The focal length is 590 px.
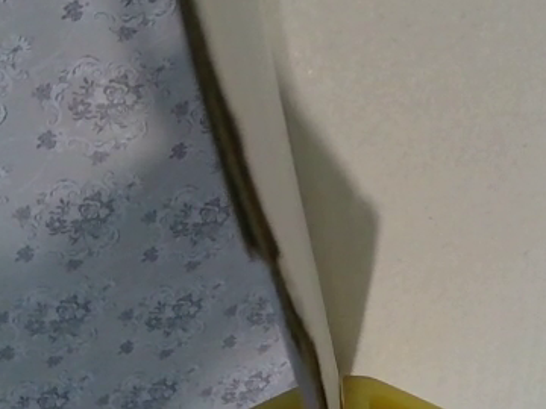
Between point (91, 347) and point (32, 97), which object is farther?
point (91, 347)

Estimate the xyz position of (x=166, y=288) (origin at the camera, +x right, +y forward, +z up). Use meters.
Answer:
(-0.085, 0.487, -0.067)

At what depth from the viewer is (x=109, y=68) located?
0.399 m

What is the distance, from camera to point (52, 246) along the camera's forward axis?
1.454 feet

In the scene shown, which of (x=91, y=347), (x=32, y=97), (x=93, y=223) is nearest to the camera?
(x=32, y=97)

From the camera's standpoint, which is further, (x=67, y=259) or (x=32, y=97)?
(x=67, y=259)

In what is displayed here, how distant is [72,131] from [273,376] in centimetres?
29.5

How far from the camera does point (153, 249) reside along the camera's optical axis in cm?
46.8

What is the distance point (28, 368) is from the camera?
1.577 ft

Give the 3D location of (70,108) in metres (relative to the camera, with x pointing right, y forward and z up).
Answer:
(-0.133, 0.404, 0.064)

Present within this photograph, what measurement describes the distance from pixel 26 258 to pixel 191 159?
0.137 m

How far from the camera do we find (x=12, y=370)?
1.568 ft

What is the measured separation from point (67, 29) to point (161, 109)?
7.8cm

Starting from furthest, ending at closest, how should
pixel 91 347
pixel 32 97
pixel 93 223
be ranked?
pixel 91 347 → pixel 93 223 → pixel 32 97

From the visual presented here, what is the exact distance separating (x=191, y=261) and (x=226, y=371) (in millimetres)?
125

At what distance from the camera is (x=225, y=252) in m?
0.488

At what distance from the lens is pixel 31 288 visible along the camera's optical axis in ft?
1.486

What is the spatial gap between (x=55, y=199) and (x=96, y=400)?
0.189m

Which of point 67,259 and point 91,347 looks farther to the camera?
point 91,347

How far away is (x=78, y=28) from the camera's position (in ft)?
1.258

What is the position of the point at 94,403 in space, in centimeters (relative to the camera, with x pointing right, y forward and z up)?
(-14.8, 51.5, -16.7)

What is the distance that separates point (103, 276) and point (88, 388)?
0.108 m

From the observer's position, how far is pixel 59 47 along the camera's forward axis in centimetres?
38.5
